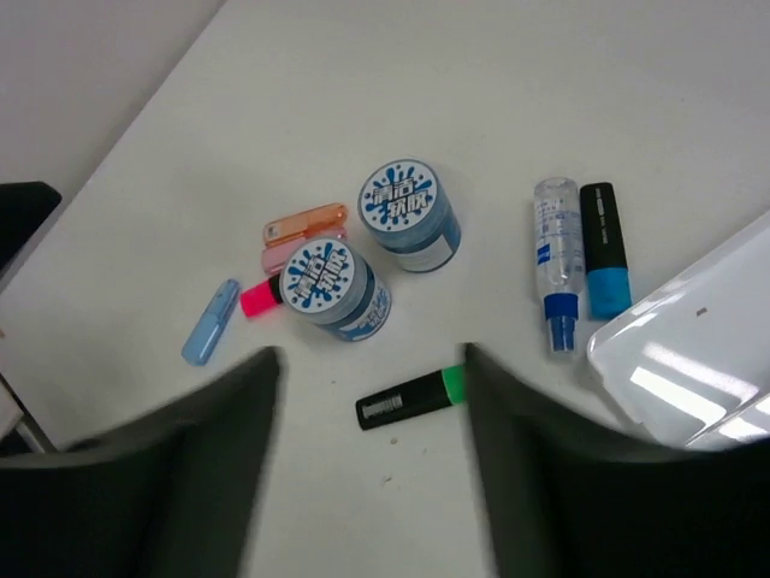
- Which side of the neon pink cap located at (258, 300), right or left in the camera view, faces away from the blue cap located at (560, 306)?
- left
- To widen the gap between the neon pink cap located at (258, 300) and the blue cap located at (560, 306) by moving only the neon pink cap located at (258, 300), should it be shoved left or right in the image?
- left
